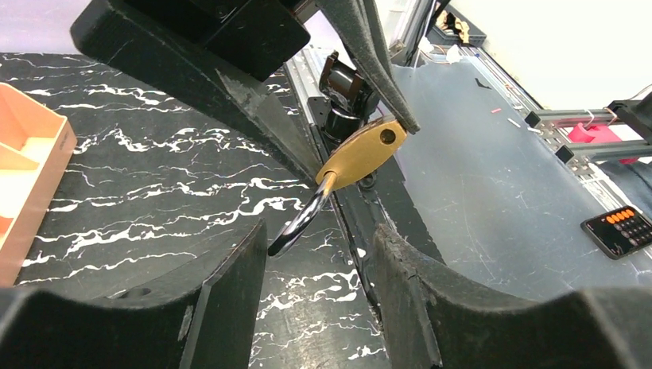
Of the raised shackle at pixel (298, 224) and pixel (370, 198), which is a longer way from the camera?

Pixel (370, 198)

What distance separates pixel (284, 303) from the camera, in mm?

396 millimetres

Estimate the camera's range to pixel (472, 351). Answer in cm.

5.3 centimetres

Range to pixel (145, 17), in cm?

12.4 centimetres

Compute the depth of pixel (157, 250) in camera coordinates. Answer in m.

0.406 metres

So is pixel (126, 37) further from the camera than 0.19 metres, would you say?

No

